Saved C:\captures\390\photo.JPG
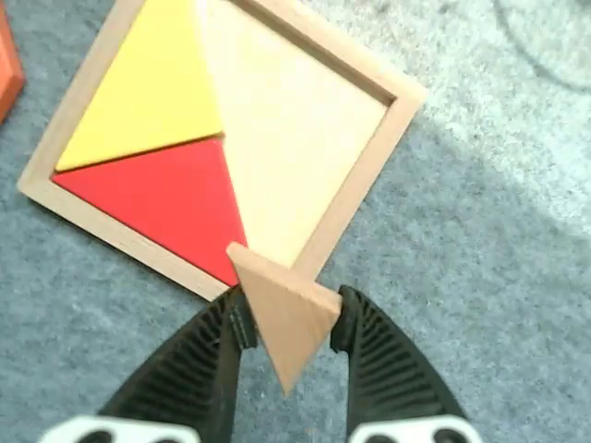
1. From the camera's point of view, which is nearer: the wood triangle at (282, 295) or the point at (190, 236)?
The wood triangle at (282, 295).
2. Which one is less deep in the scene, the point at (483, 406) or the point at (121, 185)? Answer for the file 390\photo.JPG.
The point at (121, 185).
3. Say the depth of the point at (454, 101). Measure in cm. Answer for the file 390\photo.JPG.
18 centimetres.
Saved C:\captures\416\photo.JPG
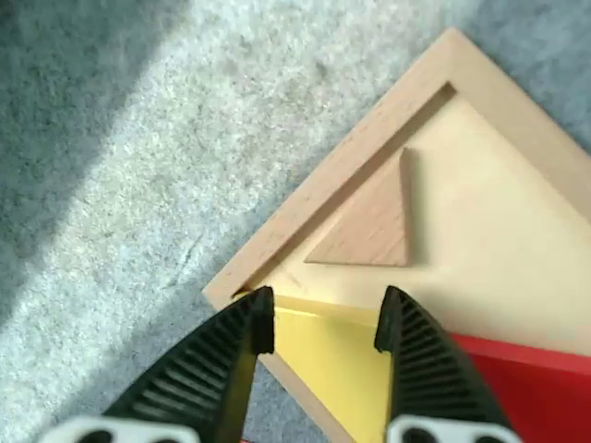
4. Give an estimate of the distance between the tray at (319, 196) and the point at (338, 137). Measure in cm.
2 centimetres.
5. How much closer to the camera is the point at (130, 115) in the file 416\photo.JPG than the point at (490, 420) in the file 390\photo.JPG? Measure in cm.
3 centimetres.
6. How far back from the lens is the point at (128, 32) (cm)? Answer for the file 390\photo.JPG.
16 centimetres.
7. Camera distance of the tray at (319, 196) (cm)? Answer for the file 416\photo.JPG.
13 centimetres.
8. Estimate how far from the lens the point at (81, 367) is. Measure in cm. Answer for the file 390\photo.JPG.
18 centimetres.
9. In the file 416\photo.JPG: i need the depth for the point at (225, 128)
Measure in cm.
15 centimetres.
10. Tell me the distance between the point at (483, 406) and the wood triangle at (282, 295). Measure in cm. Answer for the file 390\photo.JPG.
14 centimetres.
